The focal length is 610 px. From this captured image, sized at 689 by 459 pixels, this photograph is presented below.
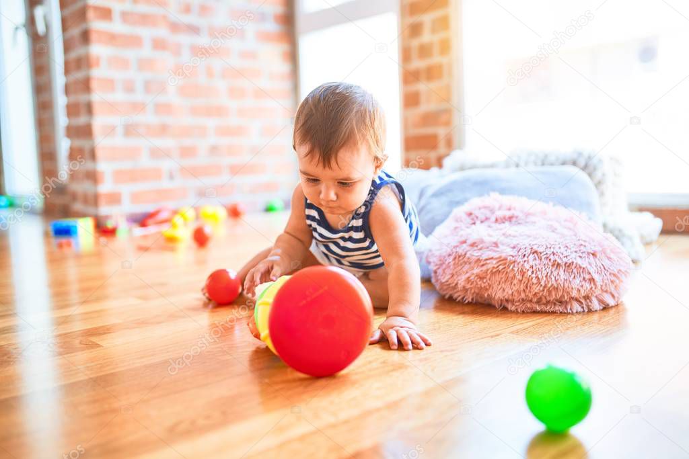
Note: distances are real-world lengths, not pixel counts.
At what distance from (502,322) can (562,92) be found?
1.43m

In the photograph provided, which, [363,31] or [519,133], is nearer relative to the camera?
[519,133]

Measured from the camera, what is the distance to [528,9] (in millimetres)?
2301

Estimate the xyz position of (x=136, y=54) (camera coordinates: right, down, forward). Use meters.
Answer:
(-0.94, -0.79, 2.76)

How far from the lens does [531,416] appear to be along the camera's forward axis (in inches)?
27.9

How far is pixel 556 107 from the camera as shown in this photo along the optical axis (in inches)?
89.8

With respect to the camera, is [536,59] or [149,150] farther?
[149,150]

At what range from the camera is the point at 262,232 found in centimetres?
243

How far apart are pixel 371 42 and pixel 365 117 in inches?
79.5

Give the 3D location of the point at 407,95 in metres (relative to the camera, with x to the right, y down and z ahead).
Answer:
(0.28, -0.59, 2.68)

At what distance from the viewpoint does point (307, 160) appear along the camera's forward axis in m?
1.02

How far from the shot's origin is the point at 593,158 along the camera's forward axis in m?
1.84

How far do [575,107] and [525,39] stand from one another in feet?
1.09

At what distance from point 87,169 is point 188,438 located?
2363 mm

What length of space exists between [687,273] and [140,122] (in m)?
2.29

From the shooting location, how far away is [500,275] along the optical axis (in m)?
1.22

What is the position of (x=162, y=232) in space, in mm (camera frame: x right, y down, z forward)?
(-751, 11, 2518)

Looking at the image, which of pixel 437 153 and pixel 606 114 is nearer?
pixel 606 114

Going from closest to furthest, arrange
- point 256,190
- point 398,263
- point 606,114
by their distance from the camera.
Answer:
point 398,263, point 606,114, point 256,190

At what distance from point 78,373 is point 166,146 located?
6.95ft

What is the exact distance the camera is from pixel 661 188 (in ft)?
6.84

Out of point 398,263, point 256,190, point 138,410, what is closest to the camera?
point 138,410

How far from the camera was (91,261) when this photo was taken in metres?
1.90
